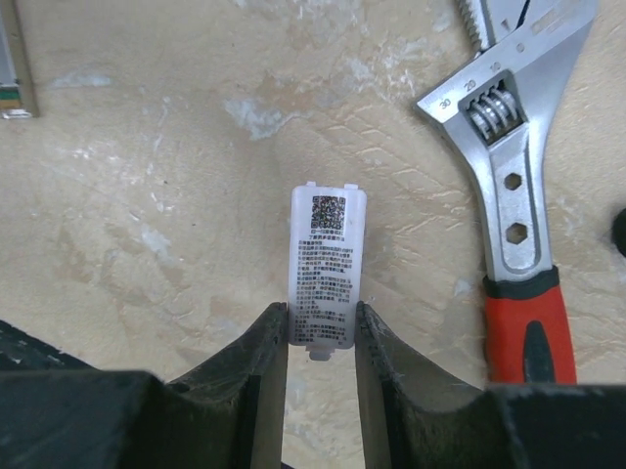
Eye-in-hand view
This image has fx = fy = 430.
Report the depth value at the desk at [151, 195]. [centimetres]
18.0 centimetres, roughly.

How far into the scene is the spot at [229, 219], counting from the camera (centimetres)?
About 18.0 centimetres.

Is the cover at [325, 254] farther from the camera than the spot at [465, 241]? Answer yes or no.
no

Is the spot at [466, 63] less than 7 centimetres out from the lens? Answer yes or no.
no

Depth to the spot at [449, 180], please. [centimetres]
16.9 centimetres from the camera.

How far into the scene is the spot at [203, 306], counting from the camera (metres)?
0.191 metres.

